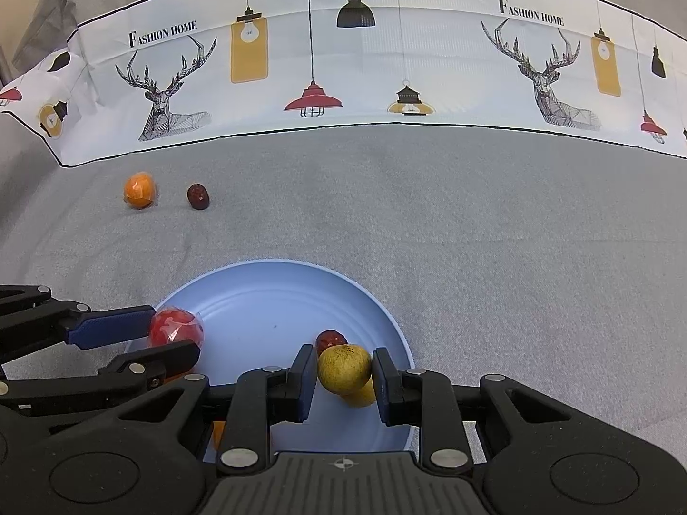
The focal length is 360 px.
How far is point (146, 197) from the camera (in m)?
0.35
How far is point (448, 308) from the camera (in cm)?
25.5
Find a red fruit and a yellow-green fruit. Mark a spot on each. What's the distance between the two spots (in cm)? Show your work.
Red fruit: pixel (172, 323), depth: about 17.5 cm
Yellow-green fruit: pixel (344, 368), depth: about 13.4 cm
Gap across the image: about 9.4 cm
Depth gap = 17.5 - 13.4 = 4.1 cm
Straight-line distance = sqrt(gap across the image^2 + depth gap^2) = sqrt(9.4^2 + 4.1^2) = 10.3 cm
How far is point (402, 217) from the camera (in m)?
0.32
